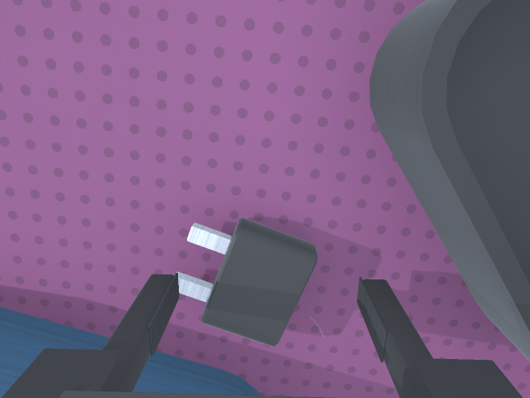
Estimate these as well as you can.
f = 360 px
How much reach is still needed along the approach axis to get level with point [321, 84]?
1.2 cm
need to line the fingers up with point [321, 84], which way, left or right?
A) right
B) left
A
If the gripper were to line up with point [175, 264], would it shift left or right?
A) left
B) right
A
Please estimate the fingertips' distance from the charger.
0.8 cm
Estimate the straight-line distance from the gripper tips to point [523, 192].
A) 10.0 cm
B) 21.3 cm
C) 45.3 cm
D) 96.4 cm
A
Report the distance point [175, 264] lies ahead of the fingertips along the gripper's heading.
1.2 cm
